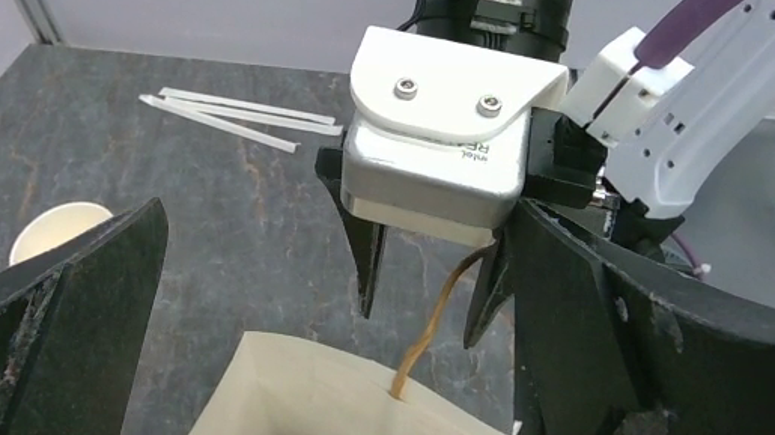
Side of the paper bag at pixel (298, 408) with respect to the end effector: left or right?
left
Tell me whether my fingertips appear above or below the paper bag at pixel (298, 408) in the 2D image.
above
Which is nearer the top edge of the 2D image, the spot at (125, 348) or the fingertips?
the fingertips
